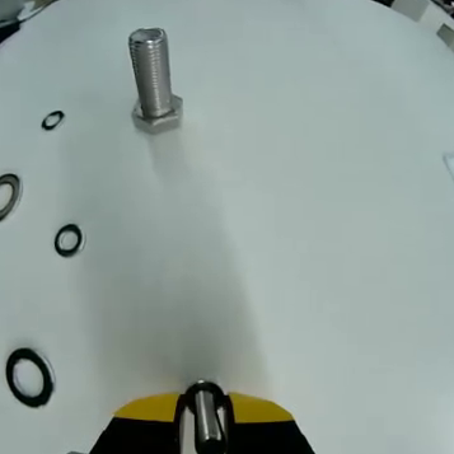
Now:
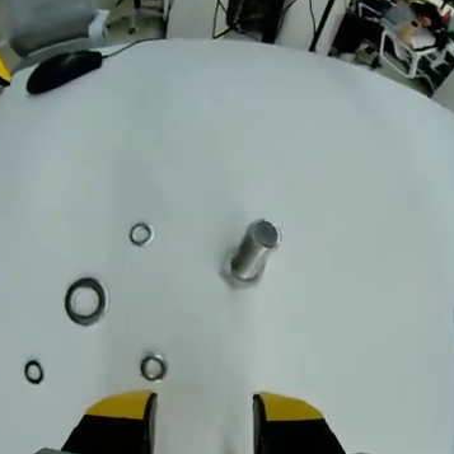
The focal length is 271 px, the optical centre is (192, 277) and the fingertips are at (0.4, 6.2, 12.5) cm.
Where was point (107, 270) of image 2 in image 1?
[22, 161]
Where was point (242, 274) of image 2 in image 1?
[154, 110]
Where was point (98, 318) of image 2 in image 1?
[13, 207]
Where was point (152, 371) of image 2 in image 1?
[68, 244]
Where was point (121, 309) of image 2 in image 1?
[34, 191]
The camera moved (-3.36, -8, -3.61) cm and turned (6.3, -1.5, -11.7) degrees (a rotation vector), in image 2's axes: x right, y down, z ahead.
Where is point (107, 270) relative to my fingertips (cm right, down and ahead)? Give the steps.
Match in image 1: (22, 161)
Lens distortion: too large to triangulate
Depth by eye ≈ 19.6 cm
Right of the camera ≈ -6.4 cm
Down from the camera ≈ -0.6 cm
Offset = (right, down, depth) - fingertips = (-6.4, -0.6, 19.6) - (0.4, 6.2, 12.5) = (-6.8, -6.8, 7.1) cm
Between the fingers? no
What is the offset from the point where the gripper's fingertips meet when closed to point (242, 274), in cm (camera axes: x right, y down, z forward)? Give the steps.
Match in image 1: (154, 110)
Lens distortion: too large to triangulate
Depth by eye ≈ 18.2 cm
Right of the camera = (x - centre x) · depth / focal length = (242 - 192) · 18.2 / 271 = 3.4 cm
Down from the camera = (y - centre y) · depth / focal length = (274 - 277) · 18.2 / 271 = -0.2 cm
Offset = (right, down, depth) - fingertips = (3.4, -0.2, 18.2) - (0.4, 6.2, 12.5) = (3.0, -6.4, 5.7) cm
Between the fingers? no
